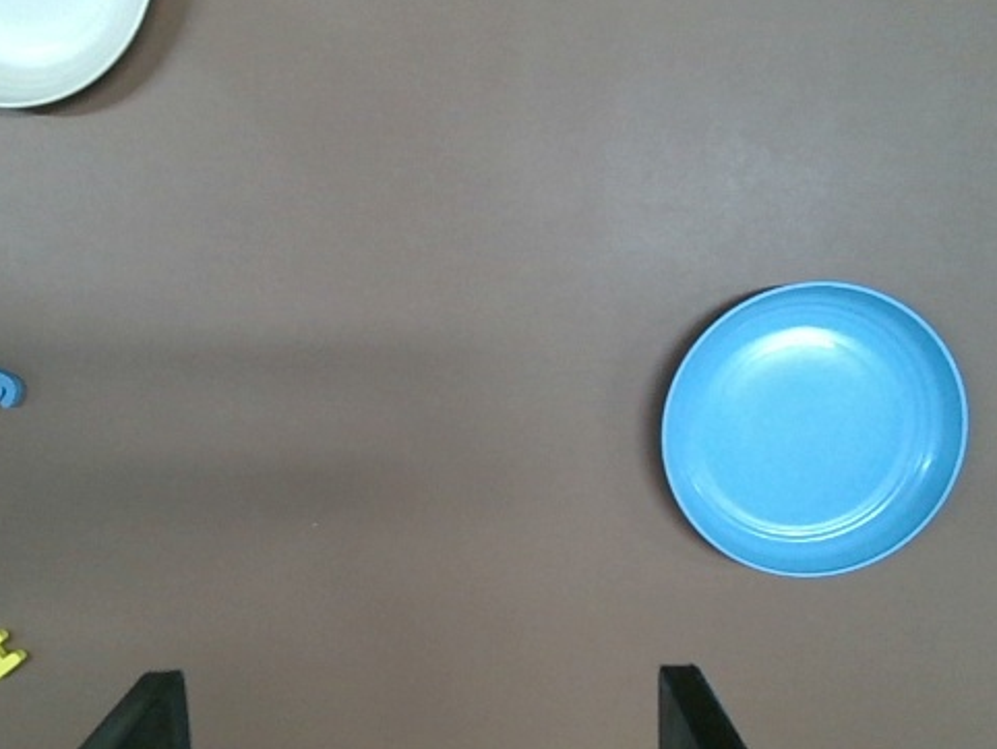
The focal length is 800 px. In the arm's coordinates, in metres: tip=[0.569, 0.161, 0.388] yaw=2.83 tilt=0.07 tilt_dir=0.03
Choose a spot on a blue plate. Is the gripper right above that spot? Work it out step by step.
Blue plate: at (816, 421)
Going straight down, the gripper lands at: (496, 394)
Gap right in the picture ≈ 0.215 m
Gap up in the picture ≈ -0.018 m
Picture right, in the arm's axes = (cos(yaw), sin(yaw)) = (cos(2.83), sin(2.83)) = (-0.952, 0.307)
Picture up, in the arm's axes = (-sin(yaw), cos(yaw)) = (-0.307, -0.952)
Move = gap right × picture right + gap up × picture up = 0.215 × (-0.952, 0.307) + (-0.018) × (-0.307, -0.952) = (-0.199, 0.083) m
Target = tip + move = (0.569, 0.161) + (-0.199, 0.083) = (0.370, 0.244) m
Length of the move = √((-0.199)² + 0.083²) = 0.216 m
Lined up (within 0.02 m)? 0.216 ≥ 0.02, so no
